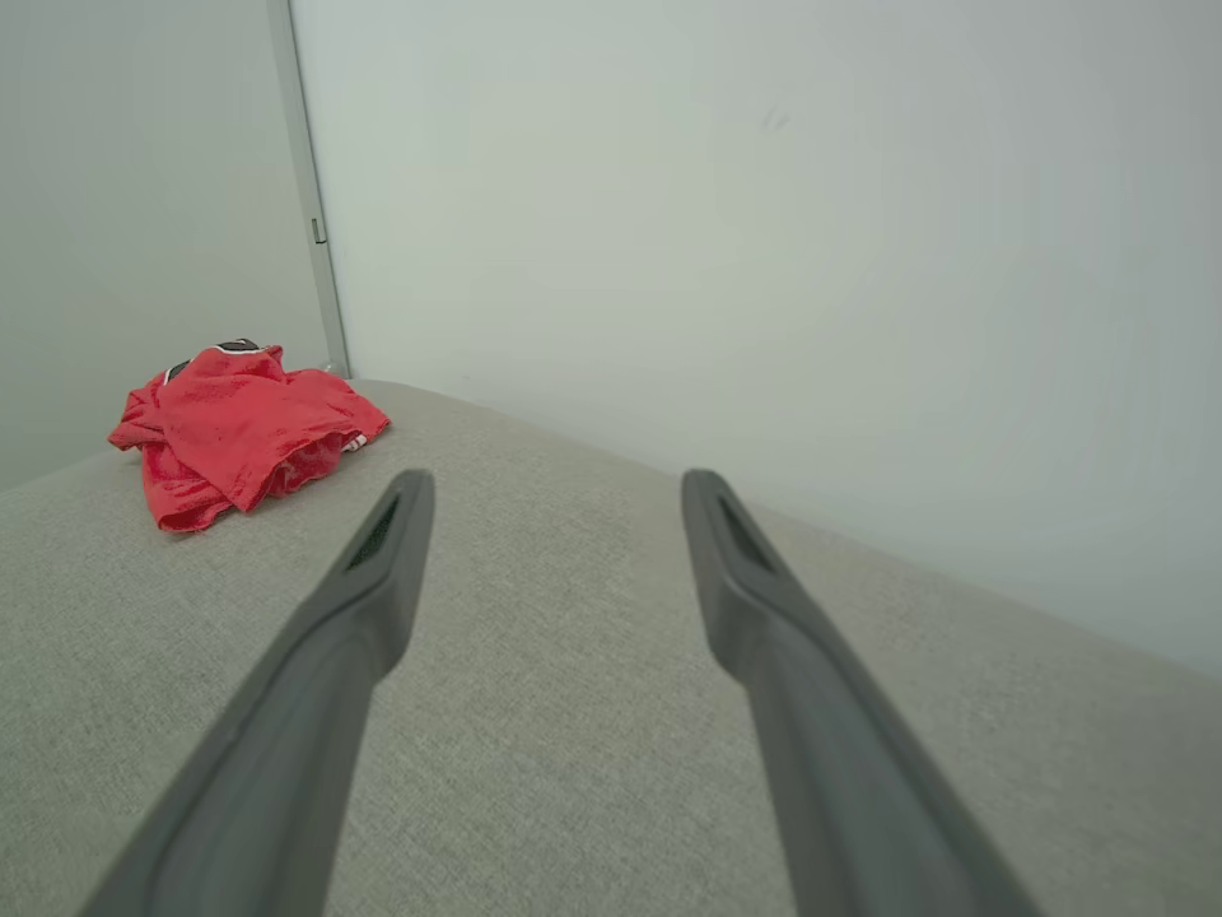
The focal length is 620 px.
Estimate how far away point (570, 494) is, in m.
0.450
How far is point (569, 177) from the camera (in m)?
0.646
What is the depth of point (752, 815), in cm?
23.5
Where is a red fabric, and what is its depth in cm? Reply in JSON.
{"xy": [242, 428], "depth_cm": 42.9}
